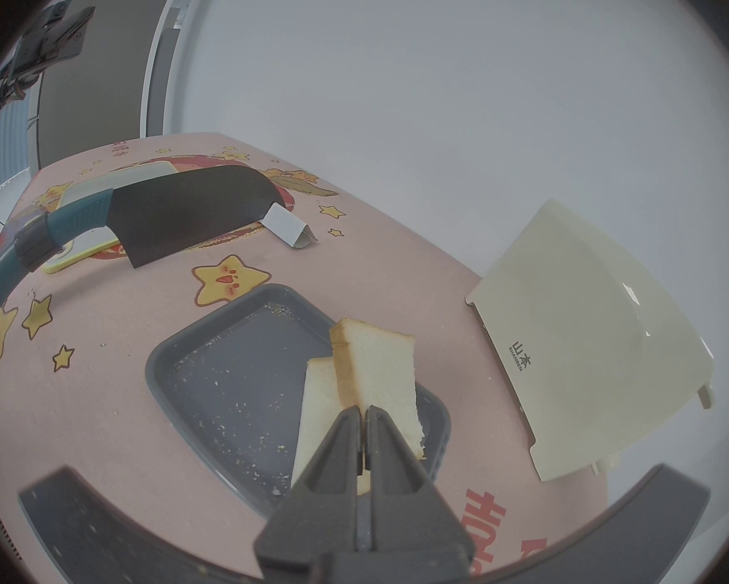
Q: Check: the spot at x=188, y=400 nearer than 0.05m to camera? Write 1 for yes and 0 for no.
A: 0
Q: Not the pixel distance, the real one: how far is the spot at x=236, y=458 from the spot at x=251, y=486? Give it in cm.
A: 1.5cm
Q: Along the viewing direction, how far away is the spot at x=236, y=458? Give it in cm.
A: 7.5cm
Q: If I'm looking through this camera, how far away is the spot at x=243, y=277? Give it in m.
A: 0.161m
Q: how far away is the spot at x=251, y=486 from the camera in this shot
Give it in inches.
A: 2.7in
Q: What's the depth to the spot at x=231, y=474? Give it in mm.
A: 66mm
